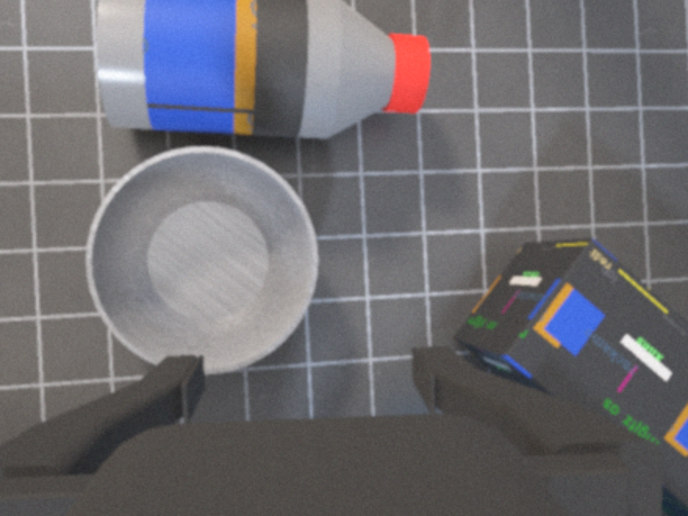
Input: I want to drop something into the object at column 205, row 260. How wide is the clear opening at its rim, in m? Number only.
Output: 0.08
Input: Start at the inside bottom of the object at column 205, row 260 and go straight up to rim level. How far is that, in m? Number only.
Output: 0.03
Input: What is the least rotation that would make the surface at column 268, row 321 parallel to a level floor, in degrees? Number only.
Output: 60
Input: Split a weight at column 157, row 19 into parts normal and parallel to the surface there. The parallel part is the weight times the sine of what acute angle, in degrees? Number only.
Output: 9
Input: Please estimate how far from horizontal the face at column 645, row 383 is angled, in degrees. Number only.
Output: 0
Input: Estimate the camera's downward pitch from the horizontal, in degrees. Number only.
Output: 80
